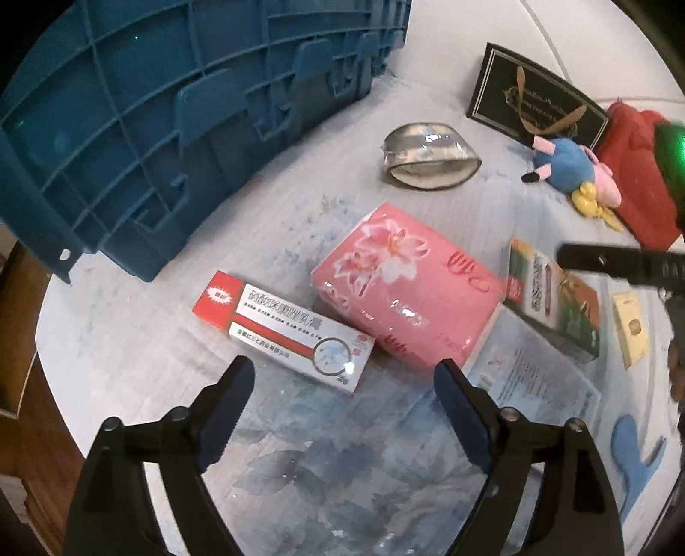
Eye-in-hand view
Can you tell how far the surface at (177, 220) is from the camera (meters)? around 0.192 meters
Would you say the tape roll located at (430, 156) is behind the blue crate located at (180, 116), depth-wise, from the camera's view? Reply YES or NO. YES
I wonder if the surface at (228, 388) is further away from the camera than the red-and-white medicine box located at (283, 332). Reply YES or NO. NO
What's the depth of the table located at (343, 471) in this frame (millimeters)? around 149 millimeters
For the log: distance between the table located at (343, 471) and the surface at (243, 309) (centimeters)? around 13.7 centimeters
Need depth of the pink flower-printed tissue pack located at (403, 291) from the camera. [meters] around 0.163 meters
